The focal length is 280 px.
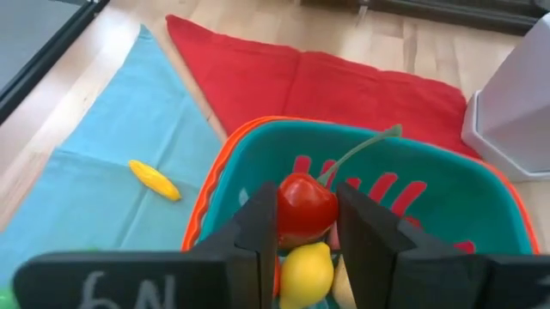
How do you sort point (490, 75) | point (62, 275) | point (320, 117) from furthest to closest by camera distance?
point (490, 75)
point (320, 117)
point (62, 275)

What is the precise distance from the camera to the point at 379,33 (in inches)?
16.92

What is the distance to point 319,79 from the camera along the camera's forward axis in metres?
0.374

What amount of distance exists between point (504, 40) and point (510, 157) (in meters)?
0.243

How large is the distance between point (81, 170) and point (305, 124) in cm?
24.7

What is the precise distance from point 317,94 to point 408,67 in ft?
0.486

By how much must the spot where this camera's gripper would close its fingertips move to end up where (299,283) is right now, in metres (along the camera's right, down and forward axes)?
(0.009, 0.084, 0.109)

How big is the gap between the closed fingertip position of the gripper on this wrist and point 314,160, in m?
0.146

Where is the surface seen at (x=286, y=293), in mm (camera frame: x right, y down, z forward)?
(10, 112, 223)

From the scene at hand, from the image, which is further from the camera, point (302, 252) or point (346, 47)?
point (346, 47)

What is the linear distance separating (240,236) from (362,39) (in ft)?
1.406

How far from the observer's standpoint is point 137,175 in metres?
0.290

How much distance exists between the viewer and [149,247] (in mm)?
263

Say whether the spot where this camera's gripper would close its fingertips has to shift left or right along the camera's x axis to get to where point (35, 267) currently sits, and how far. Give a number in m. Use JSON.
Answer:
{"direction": "left", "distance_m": 0.040}

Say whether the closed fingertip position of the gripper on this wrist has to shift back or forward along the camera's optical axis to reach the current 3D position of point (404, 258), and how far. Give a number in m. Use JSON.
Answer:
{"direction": "back", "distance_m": 0.055}

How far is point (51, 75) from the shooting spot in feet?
1.203

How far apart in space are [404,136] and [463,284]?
0.334 m

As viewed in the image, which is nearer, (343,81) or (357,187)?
(357,187)

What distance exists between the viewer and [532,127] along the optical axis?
26.4 cm

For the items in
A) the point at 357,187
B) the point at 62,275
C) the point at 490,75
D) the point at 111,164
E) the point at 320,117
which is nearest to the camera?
the point at 62,275

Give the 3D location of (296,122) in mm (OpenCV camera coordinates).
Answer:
(18, -25, 224)

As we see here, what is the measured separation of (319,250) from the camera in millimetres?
236

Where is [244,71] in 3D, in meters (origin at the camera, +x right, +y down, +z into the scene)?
(-0.040, -0.110, 0.375)

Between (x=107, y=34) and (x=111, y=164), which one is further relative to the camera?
(x=107, y=34)

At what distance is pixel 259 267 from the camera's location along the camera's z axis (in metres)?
0.062

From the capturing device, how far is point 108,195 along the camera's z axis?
0.939ft

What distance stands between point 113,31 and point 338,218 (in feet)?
1.515
